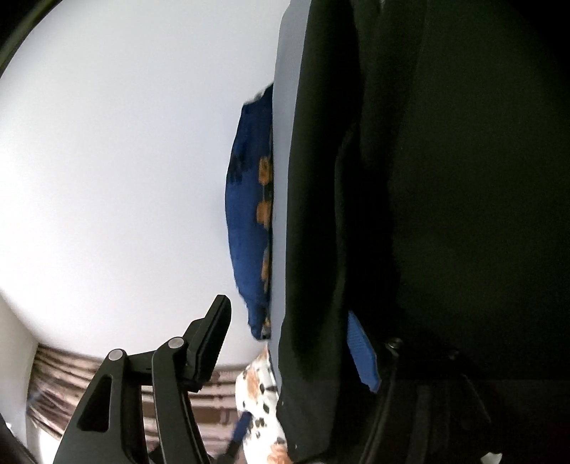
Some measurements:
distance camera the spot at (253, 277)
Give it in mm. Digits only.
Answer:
637
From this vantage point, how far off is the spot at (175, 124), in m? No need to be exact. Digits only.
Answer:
0.45
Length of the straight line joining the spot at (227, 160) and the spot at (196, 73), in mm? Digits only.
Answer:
249
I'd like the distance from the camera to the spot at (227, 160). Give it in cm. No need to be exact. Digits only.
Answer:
53
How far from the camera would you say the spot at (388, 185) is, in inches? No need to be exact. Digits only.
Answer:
4
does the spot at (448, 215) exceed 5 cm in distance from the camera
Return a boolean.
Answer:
True
